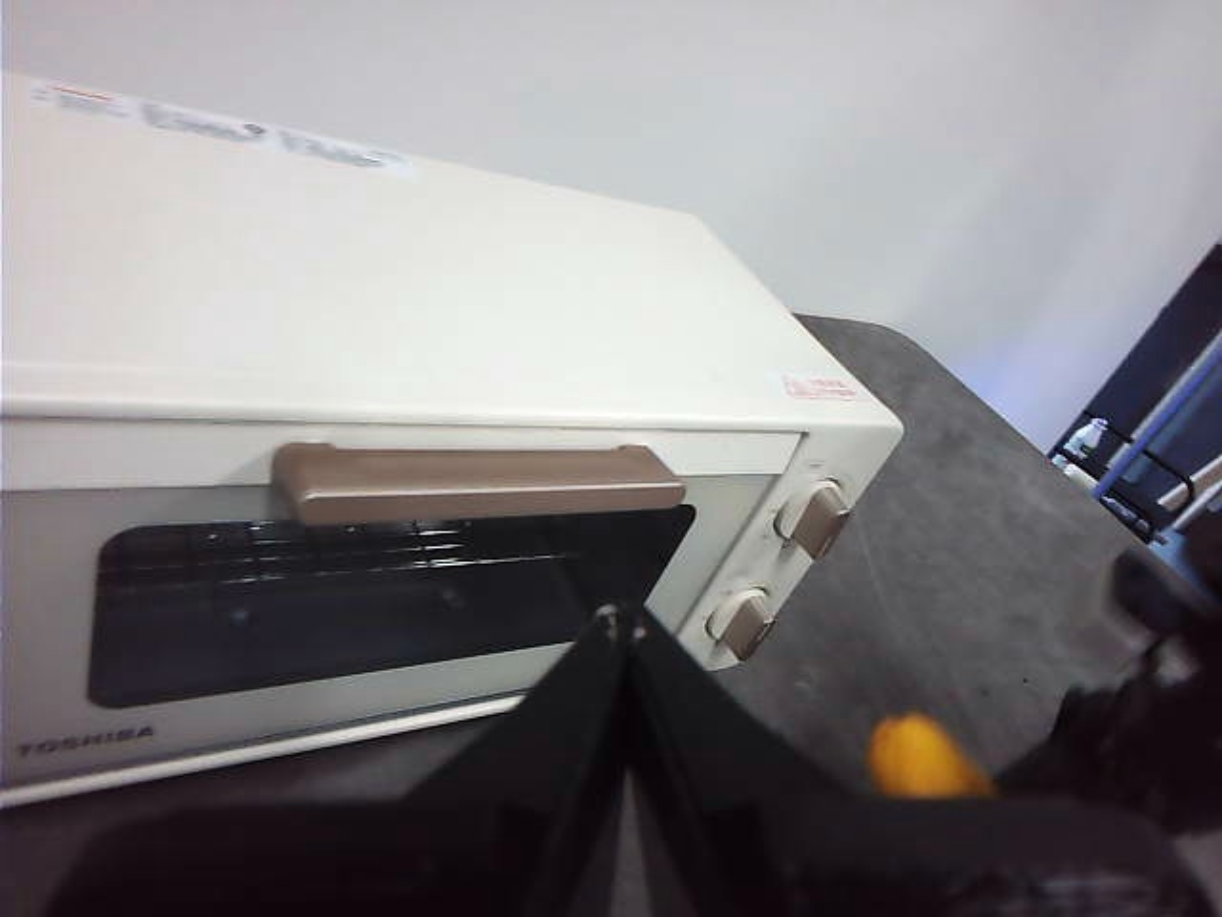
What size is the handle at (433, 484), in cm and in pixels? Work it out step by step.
Real size ≈ 13.1 cm
Edge pixels: (275, 484), (682, 484)
Size in pixels = 682 - 275 = 407 px
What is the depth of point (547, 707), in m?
0.097
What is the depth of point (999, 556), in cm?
76.6
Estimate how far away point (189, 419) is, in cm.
22.7
